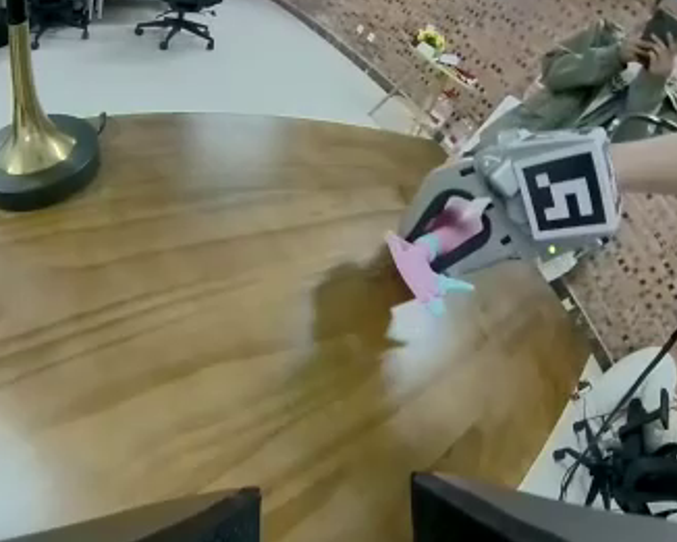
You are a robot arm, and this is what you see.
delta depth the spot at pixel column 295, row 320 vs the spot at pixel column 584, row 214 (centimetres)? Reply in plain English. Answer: The front-to-back separation from the spot at pixel column 584, row 214 back to the spot at pixel column 295, row 320 is 8.2 centimetres.
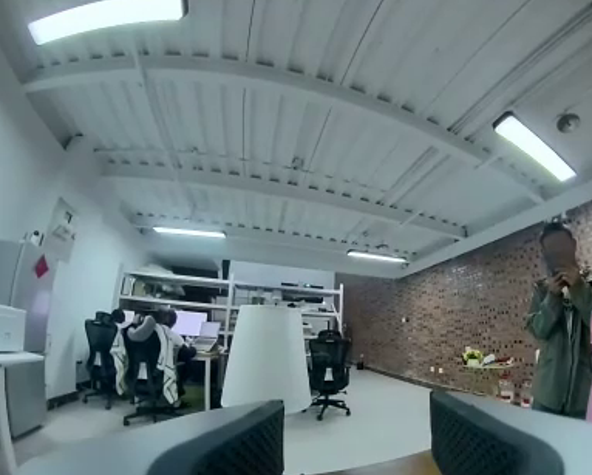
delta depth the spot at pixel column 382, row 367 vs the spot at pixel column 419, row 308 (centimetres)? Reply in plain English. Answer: The front-to-back separation from the spot at pixel column 419, row 308 back to the spot at pixel column 382, row 367 is 58.4 centimetres.
